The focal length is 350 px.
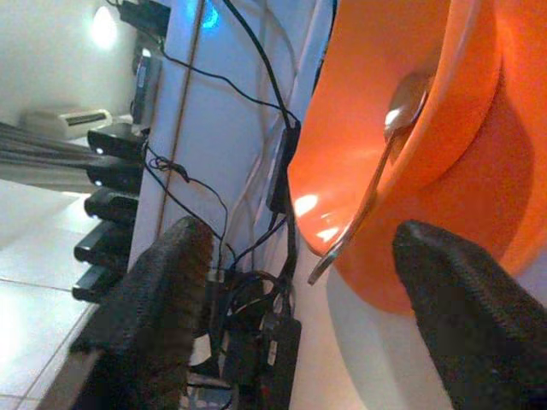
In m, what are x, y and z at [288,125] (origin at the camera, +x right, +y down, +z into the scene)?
(0.021, -0.125, 0.520)

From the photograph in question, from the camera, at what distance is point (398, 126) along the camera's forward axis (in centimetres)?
19.7

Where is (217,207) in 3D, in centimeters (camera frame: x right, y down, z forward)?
(-9.7, -0.3, 59.0)

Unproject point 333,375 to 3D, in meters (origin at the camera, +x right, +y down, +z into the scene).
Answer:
(0.047, 0.130, 0.271)

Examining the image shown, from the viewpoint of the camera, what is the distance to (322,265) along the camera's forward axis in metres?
0.122

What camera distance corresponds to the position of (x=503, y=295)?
65mm

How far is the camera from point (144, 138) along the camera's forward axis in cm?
53.3

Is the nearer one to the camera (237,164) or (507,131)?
(507,131)

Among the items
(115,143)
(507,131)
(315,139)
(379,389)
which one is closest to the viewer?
(507,131)

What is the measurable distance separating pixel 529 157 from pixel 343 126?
154 millimetres

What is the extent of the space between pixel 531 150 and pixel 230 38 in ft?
1.534

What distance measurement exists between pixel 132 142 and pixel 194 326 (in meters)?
0.510

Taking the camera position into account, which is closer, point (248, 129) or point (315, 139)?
point (315, 139)

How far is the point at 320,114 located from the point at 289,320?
22.9cm

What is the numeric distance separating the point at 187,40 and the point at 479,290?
0.521 meters

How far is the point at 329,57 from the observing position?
261mm

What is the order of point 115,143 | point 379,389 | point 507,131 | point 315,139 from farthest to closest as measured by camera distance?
point 115,143, point 315,139, point 379,389, point 507,131

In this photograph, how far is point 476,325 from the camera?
0.067 meters

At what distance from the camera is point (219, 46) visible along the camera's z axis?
50.2cm

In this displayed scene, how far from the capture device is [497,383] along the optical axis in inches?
2.45

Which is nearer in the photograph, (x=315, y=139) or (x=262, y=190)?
(x=315, y=139)

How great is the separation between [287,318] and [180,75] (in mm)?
371

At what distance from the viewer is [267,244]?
58.7cm
